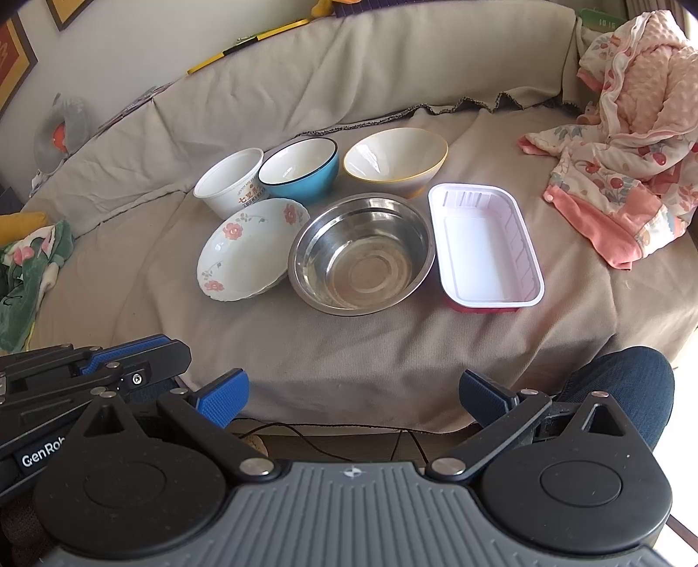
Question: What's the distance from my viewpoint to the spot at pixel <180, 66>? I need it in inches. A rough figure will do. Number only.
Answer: 30

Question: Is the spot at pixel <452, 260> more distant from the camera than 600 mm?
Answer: No

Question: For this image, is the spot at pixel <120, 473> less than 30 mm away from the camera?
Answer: No

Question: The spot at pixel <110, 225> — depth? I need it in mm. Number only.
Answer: 838

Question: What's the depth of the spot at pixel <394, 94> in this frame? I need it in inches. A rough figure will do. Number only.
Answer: 25

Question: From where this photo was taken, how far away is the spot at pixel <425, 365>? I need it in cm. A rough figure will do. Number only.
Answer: 34

